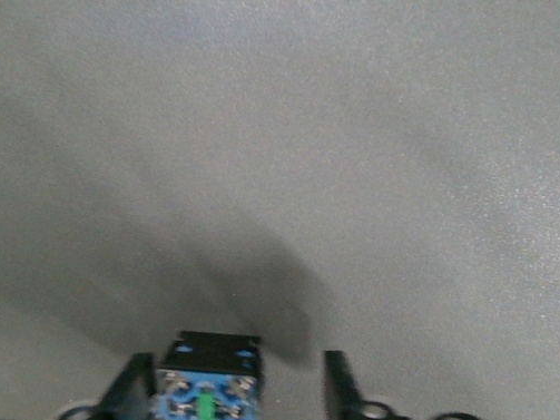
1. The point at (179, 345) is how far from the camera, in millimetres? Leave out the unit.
151
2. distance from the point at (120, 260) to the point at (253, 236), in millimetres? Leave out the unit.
52
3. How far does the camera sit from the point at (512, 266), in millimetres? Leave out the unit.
158
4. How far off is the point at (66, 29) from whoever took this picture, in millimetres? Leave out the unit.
148
